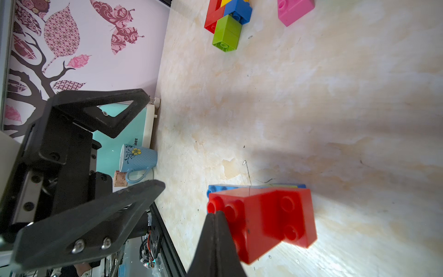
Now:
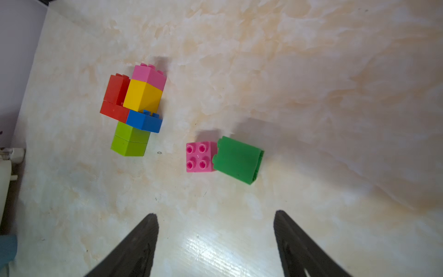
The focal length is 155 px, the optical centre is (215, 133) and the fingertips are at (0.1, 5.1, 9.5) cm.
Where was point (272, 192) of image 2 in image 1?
out of view
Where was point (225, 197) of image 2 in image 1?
[326, 27]
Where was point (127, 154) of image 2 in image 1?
[224, 43]
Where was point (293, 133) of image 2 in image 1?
out of view
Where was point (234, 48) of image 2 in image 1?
out of view
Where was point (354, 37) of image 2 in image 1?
out of view
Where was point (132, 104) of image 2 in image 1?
out of view
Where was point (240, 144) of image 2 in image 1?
out of view
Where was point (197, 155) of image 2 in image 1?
out of view
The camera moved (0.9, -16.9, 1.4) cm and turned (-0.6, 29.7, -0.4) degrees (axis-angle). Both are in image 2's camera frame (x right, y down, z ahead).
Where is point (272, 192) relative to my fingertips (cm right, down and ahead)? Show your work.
Same point in image 1: out of view, so can't triangulate
Estimated depth ≈ 15.8 cm
Right of the camera ≈ 5.7 cm
Down from the camera ≈ 5.7 cm
Offset = (right, down, depth) − fingertips = (5.7, 5.7, 15.8) − (0.1, 5.1, 9.5) = (5.6, 0.6, 6.3) cm
Is that point where the fingertips would close? no
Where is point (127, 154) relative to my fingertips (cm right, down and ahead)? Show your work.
Same point in image 1: (224, 43)
Lens distortion: small
Corrected for the turn = (224, 43) rotated by (0.6, -29.7, 0.4) degrees = (139, 30)
Disparity in y = 30 − 154 = -124 px
Pixels from centre = 30 − 133 = -103 px
Depth = (focal length × move down − pixels from centre × move ahead) / disparity = (155 × (-16.9) − (-103) × 1.4) / (-124) = (-2619.5 − (-144.2)) / (-124) = -2475.3 / (-124) = 20.0 cm
Right of the camera = (x − centre x) × depth / focal length = (127 − 215) × 20.0 / 155 = -11.4 cm
Down from the camera = (y − centre y) × depth / focal length = (154 − 133) × 20.0 / 155 = 2.7 cm
Offset = (right, down, depth) − fingertips = (-11.4, 2.7, 20.0) − (0.1, 5.1, 9.5) = (-11.5, -2.4, 10.5) cm
Is that point where the fingertips would close? no
